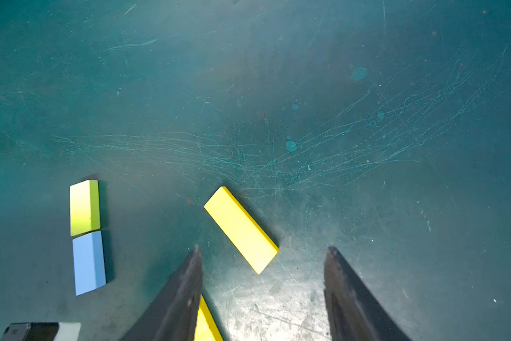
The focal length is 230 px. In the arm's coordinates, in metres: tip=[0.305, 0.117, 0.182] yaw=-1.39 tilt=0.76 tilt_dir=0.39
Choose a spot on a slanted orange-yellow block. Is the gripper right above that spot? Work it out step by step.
Slanted orange-yellow block: pixel (232, 217)
Spot straight below the gripper: (287, 232)
Error right in the picture ~ -0.060 m
Error up in the picture ~ 0.014 m
Picture right, in the arm's axes = (cos(yaw), sin(yaw)) = (cos(-1.39), sin(-1.39)) = (0.180, -0.984)
Picture up, in the arm's axes = (-sin(yaw), cos(yaw)) = (0.984, 0.180)
Move = error right * picture right + error up * picture up = -0.060 * (0.180, -0.984) + 0.014 * (0.984, 0.180) = (0.003, 0.062) m
Goal = tip + move = (0.305, 0.117) + (0.003, 0.062) = (0.308, 0.179) m
Length of the move = sqrt(0.003**2 + 0.062**2) = 0.062 m
Lined up (within 0.02 m)? 0.062 >= 0.02, so no
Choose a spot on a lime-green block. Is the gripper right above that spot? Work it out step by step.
Lime-green block: pixel (84, 192)
Spot straight below the gripper: (287, 232)
Error right in the picture ~ -0.262 m
Error up in the picture ~ 0.041 m
Picture right, in the arm's axes = (cos(yaw), sin(yaw)) = (cos(-1.39), sin(-1.39)) = (0.180, -0.984)
Picture up, in the arm's axes = (-sin(yaw), cos(yaw)) = (0.984, 0.180)
Move = error right * picture right + error up * picture up = -0.262 * (0.180, -0.984) + 0.041 * (0.984, 0.180) = (-0.007, 0.265) m
Goal = tip + move = (0.305, 0.117) + (-0.007, 0.265) = (0.298, 0.382) m
Length of the move = sqrt((-0.007)**2 + 0.265**2) = 0.265 m
Lined up (within 0.02 m)? 0.265 >= 0.02, so no
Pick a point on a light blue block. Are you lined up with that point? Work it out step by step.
Light blue block: pixel (86, 246)
Spot straight below the gripper: (287, 232)
Error right in the picture ~ -0.247 m
Error up in the picture ~ -0.020 m
Picture right, in the arm's axes = (cos(yaw), sin(yaw)) = (cos(-1.39), sin(-1.39)) = (0.180, -0.984)
Picture up, in the arm's axes = (-sin(yaw), cos(yaw)) = (0.984, 0.180)
Move = error right * picture right + error up * picture up = -0.247 * (0.180, -0.984) + (-0.020) * (0.984, 0.180) = (-0.064, 0.239) m
Goal = tip + move = (0.305, 0.117) + (-0.064, 0.239) = (0.241, 0.356) m
Length of the move = sqrt((-0.064)**2 + 0.239**2) = 0.247 m
Lined up (within 0.02 m)? 0.247 >= 0.02, so no
